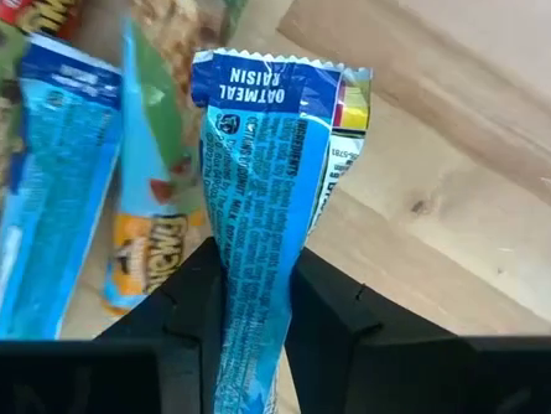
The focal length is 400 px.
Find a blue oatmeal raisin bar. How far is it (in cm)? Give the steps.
Pixel: (273, 180)
Edge pixels: (281, 56), (281, 352)
Apparent size = 352 - 56 = 296 px
Real size ≈ 6.5 cm
Depth = focal length * real size / apparent size = 400 * 6.5 / 296 = 8.8 cm
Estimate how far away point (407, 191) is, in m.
0.14
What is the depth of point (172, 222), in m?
0.12
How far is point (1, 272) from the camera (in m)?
0.14
